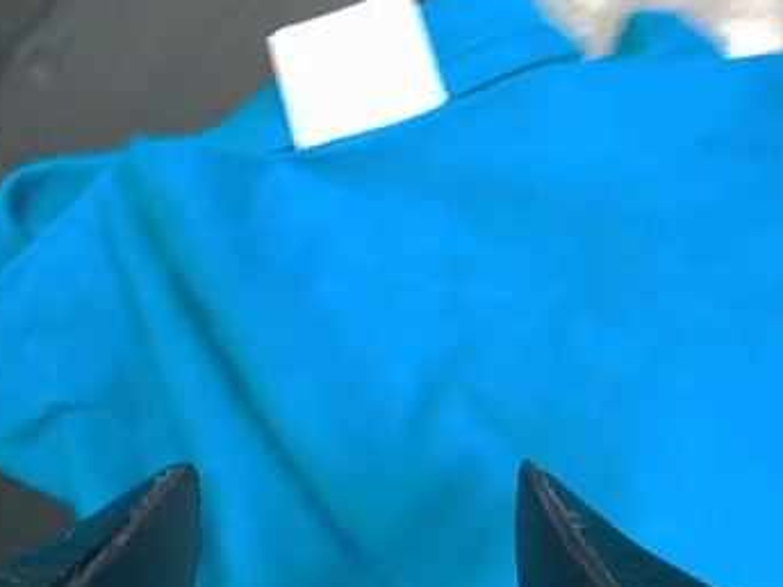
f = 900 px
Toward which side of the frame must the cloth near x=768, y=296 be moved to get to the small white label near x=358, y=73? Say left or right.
Left
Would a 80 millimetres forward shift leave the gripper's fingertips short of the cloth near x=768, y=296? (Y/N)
N
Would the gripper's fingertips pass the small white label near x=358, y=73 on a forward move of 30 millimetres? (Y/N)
N
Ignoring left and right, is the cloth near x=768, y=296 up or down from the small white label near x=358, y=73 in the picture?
Down
